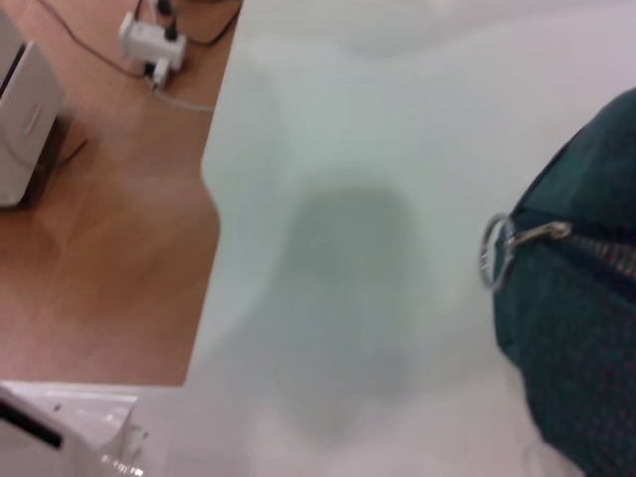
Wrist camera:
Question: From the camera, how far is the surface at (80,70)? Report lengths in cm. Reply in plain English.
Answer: It's roughly 177.8 cm from the lens.

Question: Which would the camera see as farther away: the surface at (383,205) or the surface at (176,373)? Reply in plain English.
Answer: The more distant is the surface at (176,373).

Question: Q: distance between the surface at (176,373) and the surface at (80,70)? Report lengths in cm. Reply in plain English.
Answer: They're about 100.5 cm apart.

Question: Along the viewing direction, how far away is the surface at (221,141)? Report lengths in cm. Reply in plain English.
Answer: Somewhere near 40.1 cm.

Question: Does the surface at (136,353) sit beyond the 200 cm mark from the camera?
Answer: no

